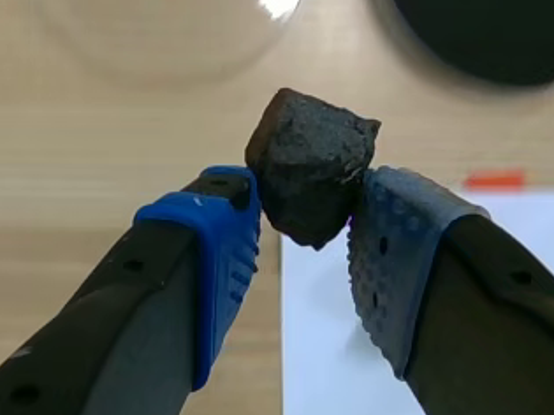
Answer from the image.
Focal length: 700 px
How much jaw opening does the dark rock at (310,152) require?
Edge to edge, the dark rock at (310,152) spans 2.5 centimetres.
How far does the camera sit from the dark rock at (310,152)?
Seen from the camera, the dark rock at (310,152) lies at a depth of 13.6 centimetres.
